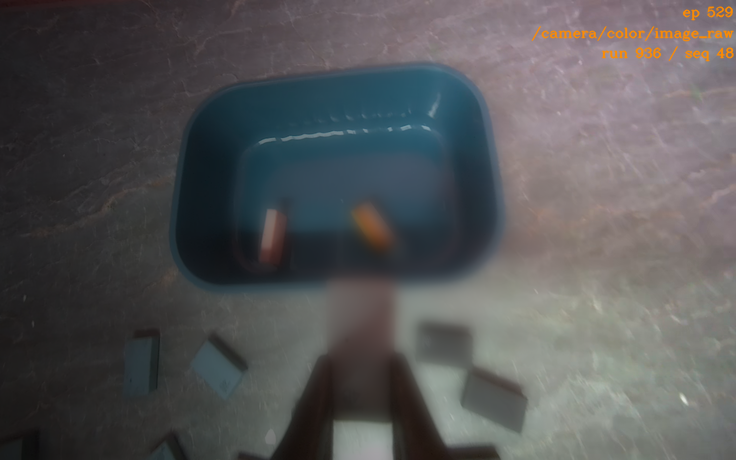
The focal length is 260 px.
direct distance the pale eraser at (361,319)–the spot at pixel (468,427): 7.3 inches.
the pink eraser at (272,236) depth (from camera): 8.9 inches.
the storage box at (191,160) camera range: 8.6 inches.
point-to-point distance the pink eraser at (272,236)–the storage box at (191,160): 3.5 inches.
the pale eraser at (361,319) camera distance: 3.6 inches.
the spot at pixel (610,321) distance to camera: 8.4 inches.
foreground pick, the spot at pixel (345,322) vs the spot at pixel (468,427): The spot at pixel (345,322).
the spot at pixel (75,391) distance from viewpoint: 9.4 inches.
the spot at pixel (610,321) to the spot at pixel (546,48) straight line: 10.2 inches.
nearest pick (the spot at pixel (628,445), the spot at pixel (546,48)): The spot at pixel (628,445).
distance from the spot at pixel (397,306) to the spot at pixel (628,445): 7.7 inches.
